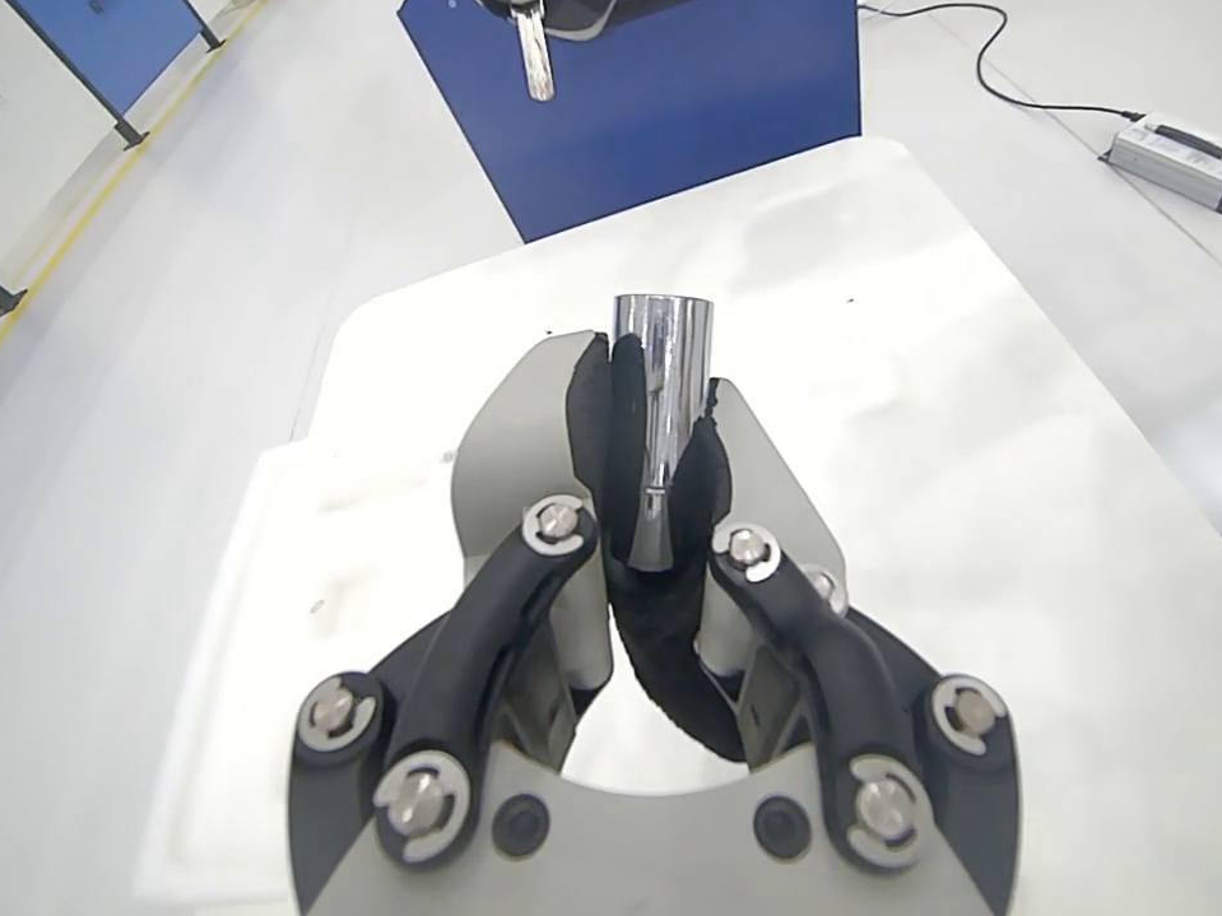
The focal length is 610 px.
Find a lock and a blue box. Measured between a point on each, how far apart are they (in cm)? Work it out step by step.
Lock: pixel (665, 350), depth ≈ 11.2 cm
Blue box: pixel (698, 94), depth ≈ 60.1 cm
Gap in the image plane ≈ 29.5 cm
Depth gap = 60.1 − 11.2 = 48.9 cm
Total distance = √(gap in the image plane² + depth gap²) = √(29.5² + 48.9²) = 57.1 cm
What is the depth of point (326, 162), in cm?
246.3
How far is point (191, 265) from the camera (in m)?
2.255
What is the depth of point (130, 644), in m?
1.222
